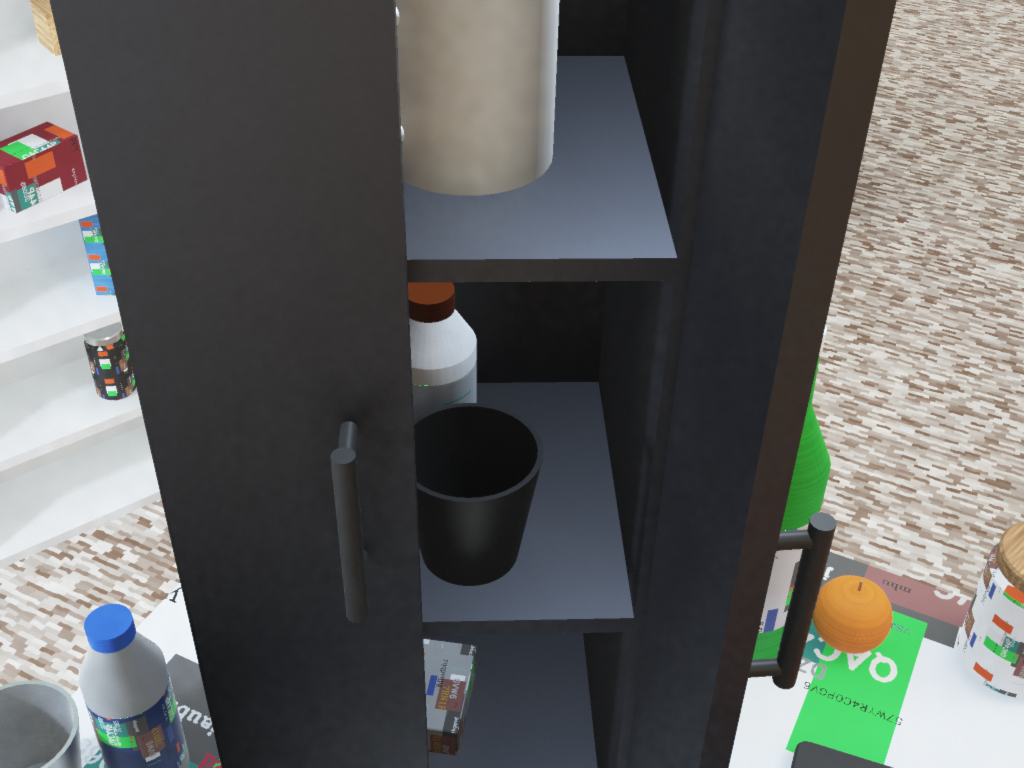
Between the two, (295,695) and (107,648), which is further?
(107,648)

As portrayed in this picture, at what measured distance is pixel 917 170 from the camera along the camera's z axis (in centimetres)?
308.9

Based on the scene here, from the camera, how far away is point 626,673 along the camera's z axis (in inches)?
27.87

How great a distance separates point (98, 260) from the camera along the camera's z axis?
1.87 metres

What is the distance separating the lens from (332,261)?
504mm

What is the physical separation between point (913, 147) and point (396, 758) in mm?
2830

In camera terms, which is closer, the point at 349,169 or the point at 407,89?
the point at 349,169

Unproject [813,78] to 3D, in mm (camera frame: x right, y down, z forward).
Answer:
(89, -90, 363)

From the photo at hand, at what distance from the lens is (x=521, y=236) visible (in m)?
0.54

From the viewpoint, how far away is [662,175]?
0.56 m

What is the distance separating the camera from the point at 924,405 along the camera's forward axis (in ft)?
7.74

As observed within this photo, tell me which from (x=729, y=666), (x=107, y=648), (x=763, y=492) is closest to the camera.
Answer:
(x=763, y=492)

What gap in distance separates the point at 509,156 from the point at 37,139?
1.39 m

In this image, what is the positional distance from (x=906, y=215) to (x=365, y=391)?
260.4cm

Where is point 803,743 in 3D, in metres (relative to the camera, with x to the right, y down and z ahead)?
(0.212, 0.261, 0.888)

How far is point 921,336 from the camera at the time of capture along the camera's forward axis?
2.54 meters

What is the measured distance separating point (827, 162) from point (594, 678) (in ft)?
1.94

